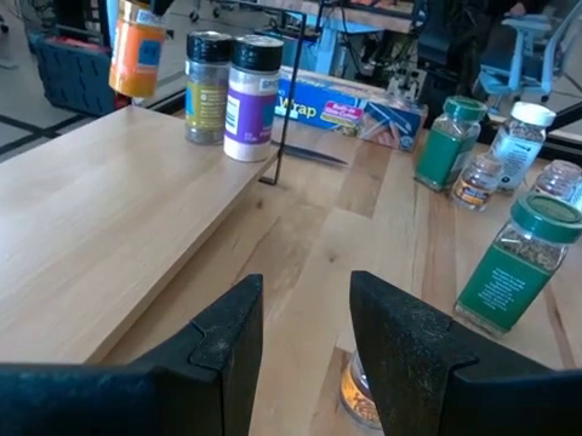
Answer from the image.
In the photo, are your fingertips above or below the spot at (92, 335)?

above

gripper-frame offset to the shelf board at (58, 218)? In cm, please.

left: 16.3 cm, down: 4.0 cm, forward: 17.3 cm

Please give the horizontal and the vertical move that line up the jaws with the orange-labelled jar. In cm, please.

left: 13.7 cm, up: 8.4 cm

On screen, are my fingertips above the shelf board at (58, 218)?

no

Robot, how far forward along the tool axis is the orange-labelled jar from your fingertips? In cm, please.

31.2 cm

